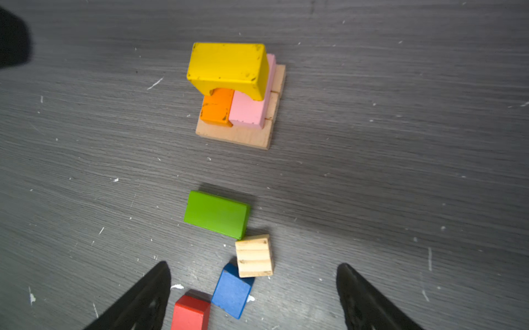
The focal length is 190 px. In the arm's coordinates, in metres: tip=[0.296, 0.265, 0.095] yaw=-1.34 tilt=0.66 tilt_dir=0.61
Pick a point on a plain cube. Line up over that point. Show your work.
Plain cube: pixel (254, 256)
Going straight down, the gripper lands at: (275, 236)
Gap right in the image ≈ -0.017 m
Gap up in the image ≈ -0.014 m
Image right, in the arm's axes = (cos(yaw), sin(yaw)) = (cos(-1.34), sin(-1.34)) = (0.229, -0.973)
Image up, in the arm's axes = (-sin(yaw), cos(yaw)) = (0.973, 0.229)
Move = gap right × image right + gap up × image up = -0.017 × (0.229, -0.973) + (-0.014) × (0.973, 0.229) = (-0.018, 0.013) m
New position = tip + move = (0.296, 0.265) + (-0.018, 0.013) = (0.278, 0.278) m
Length of the move = √((-0.018)² + 0.013²) = 0.022 m
Lined up to begin with (within 0.02 m)? 0.022 ≥ 0.02, so no
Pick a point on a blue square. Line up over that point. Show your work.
Blue square: pixel (231, 291)
Going straight down, the gripper lands at: (275, 236)
Gap right in the image ≈ -0.037 m
Gap up in the image ≈ -0.044 m
Image right, in the arm's axes = (cos(yaw), sin(yaw)) = (cos(-1.34), sin(-1.34)) = (0.229, -0.973)
Image up, in the arm's axes = (-sin(yaw), cos(yaw)) = (0.973, 0.229)
Move = gap right × image right + gap up × image up = -0.037 × (0.229, -0.973) + (-0.044) × (0.973, 0.229) = (-0.051, 0.026) m
New position = tip + move = (0.296, 0.265) + (-0.051, 0.026) = (0.245, 0.291) m
Length of the move = √((-0.051)² + 0.026²) = 0.057 m
Lined up to begin with (within 0.02 m)? 0.057 ≥ 0.02, so no
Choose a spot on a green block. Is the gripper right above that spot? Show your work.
Green block: pixel (216, 214)
Going straight down, the gripper lands at: (275, 236)
Gap right in the image ≈ -0.052 m
Gap up in the image ≈ 0.019 m
Image right, in the arm's axes = (cos(yaw), sin(yaw)) = (cos(-1.34), sin(-1.34)) = (0.229, -0.973)
Image up, in the arm's axes = (-sin(yaw), cos(yaw)) = (0.973, 0.229)
Move = gap right × image right + gap up × image up = -0.052 × (0.229, -0.973) + 0.019 × (0.973, 0.229) = (0.007, 0.055) m
New position = tip + move = (0.296, 0.265) + (0.007, 0.055) = (0.303, 0.320) m
Length of the move = √(0.007² + 0.055²) = 0.055 m
Lined up (within 0.02 m)? 0.055 ≥ 0.02, so no
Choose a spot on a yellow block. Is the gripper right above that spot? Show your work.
Yellow block: pixel (226, 66)
Going straight down, the gripper lands at: (275, 236)
Gap right in the image ≈ -0.024 m
Gap up in the image ≈ 0.123 m
Image right, in the arm's axes = (cos(yaw), sin(yaw)) = (cos(-1.34), sin(-1.34)) = (0.229, -0.973)
Image up, in the arm's axes = (-sin(yaw), cos(yaw)) = (0.973, 0.229)
Move = gap right × image right + gap up × image up = -0.024 × (0.229, -0.973) + 0.123 × (0.973, 0.229) = (0.114, 0.052) m
New position = tip + move = (0.296, 0.265) + (0.114, 0.052) = (0.410, 0.317) m
Length of the move = √(0.114² + 0.052²) = 0.125 m
Lined up (within 0.02 m)? 0.125 ≥ 0.02, so no
